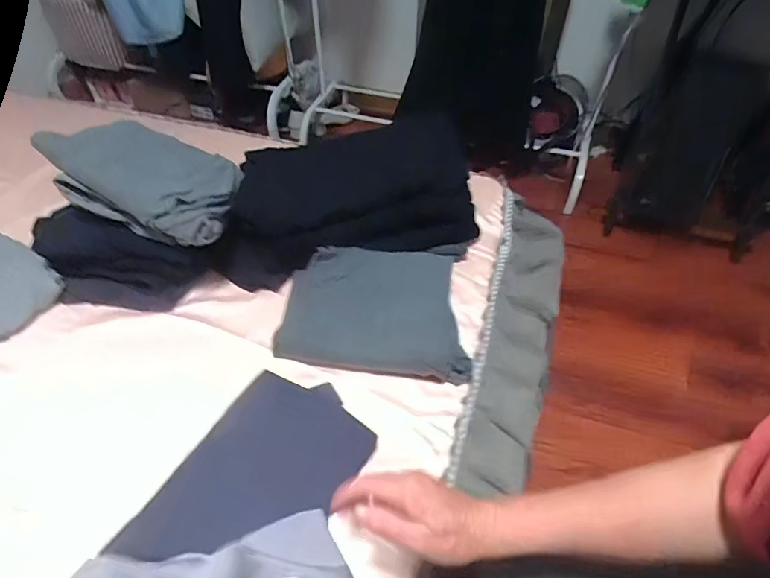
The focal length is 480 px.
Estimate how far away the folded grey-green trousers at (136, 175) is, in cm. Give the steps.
Edges: (30, 136), (228, 215)
Physical size ~ 30.5 cm
Size in pixels = sqrt((228 - 30)**2 + (215 - 136)**2) = 213 px
Distance from the camera = focal length * physical size / size in pixels = 480 * 30.5 / 213 = 68.7 cm
